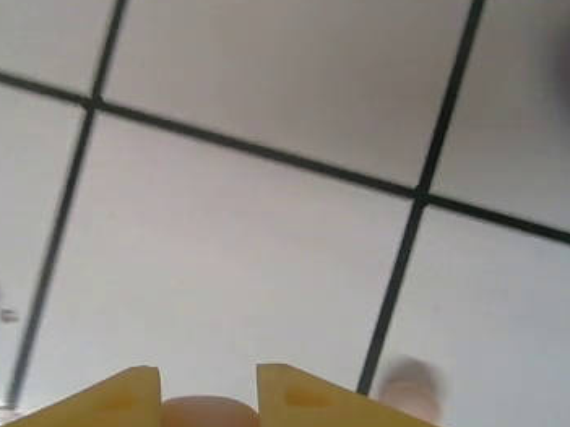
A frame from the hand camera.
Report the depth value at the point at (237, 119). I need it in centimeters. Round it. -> 19
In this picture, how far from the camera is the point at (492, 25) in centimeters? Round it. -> 19
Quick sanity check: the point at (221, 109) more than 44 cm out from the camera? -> nope
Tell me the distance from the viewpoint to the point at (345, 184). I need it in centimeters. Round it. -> 19
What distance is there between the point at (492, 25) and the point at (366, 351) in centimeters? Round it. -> 10
